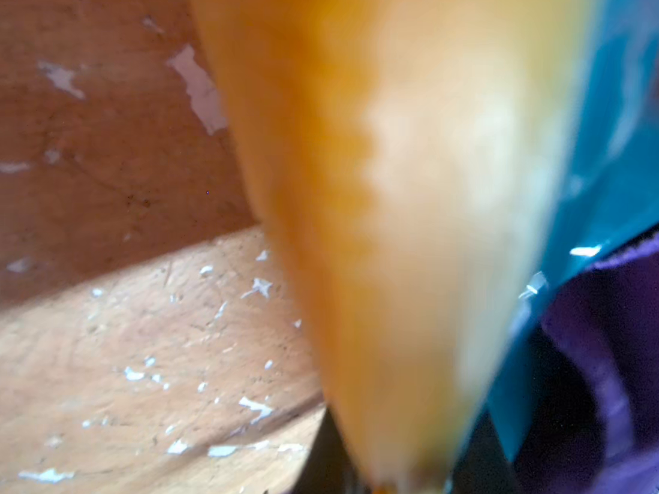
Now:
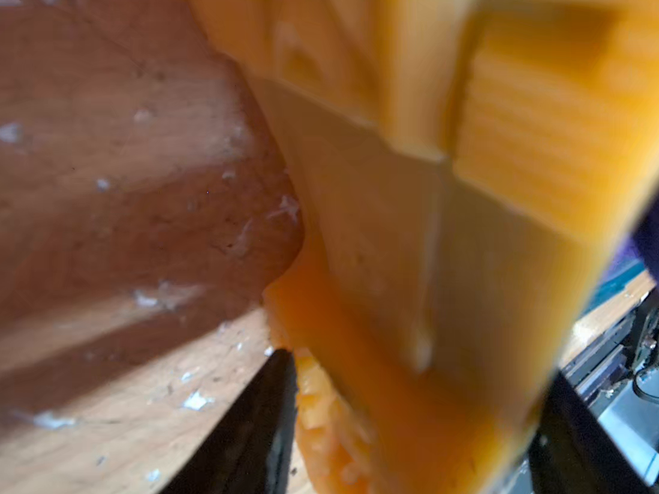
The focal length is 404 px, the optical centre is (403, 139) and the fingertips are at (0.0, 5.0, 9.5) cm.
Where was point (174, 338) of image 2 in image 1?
[157, 401]
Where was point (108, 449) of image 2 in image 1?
[101, 493]
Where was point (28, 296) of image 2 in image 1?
[36, 384]
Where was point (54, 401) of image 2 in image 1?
[55, 463]
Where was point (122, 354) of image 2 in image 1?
[113, 419]
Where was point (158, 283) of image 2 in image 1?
[144, 361]
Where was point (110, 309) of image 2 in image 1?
[103, 385]
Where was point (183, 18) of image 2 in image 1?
[167, 155]
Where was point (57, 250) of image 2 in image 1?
[59, 346]
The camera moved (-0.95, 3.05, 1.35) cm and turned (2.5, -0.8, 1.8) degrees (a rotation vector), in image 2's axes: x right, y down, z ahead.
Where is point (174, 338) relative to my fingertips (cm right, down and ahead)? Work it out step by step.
Match in image 1: (157, 401)
Lens distortion: small
Corrected for the turn = (157, 401) rotated by (-2.5, 0.8, -1.8) degrees = (166, 432)
Disparity in y = 432 - 338 = 94 px
Pixels from centre = 432 - 139 = 293 px
Depth = (focal length × move down - pixels from centre × move ahead) / disparity = (404 × 3.05 - 293 × 1.35) / 94 = (1232.2 - 395.55) / 94 = 836.65 / 94 = 8.9 cm
Right of the camera ≈ -5.1 cm
Down from the camera ≈ 4.1 cm
From the fingertips = (right, down, depth) - fingertips = (-5.1, 4.1, 8.9) - (0.0, 5.0, 9.5) = (-5.1, -0.9, -0.6) cm
Is that point where the fingertips would close? no
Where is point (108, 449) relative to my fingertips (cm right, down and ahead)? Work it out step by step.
Match in image 1: (101, 493)
Lens distortion: small, but non-square pixels can throw off triangulation
Depth by eye ≈ 9.4 cm
Right of the camera ≈ -6.9 cm
Down from the camera ≈ 6.8 cm
From the fingertips = (right, down, depth) - fingertips = (-6.9, 6.8, 9.4) - (0.0, 5.0, 9.5) = (-6.9, 1.8, -0.1) cm
Is that point where the fingertips would close? no
